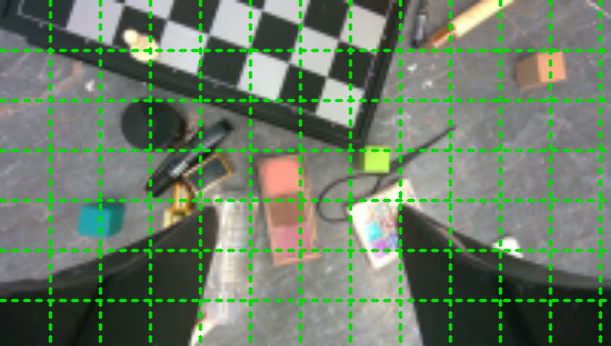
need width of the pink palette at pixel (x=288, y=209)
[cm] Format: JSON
{"answer_cm": 4.6}
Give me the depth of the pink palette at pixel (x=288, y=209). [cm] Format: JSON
{"answer_cm": 30.6}
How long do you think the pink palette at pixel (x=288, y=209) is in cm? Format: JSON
{"answer_cm": 10.5}
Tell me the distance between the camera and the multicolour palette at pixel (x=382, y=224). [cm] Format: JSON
{"answer_cm": 31.8}
